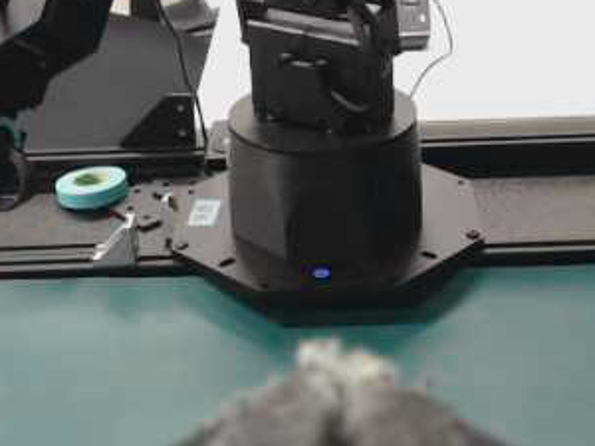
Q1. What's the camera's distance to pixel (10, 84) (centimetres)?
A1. 56.8 centimetres

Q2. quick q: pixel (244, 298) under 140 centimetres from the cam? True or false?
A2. true

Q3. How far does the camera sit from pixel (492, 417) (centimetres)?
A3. 67.9 centimetres

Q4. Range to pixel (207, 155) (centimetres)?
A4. 94.3 centimetres

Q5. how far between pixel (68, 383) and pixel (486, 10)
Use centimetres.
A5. 78.9 centimetres

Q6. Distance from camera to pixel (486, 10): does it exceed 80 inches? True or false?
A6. false

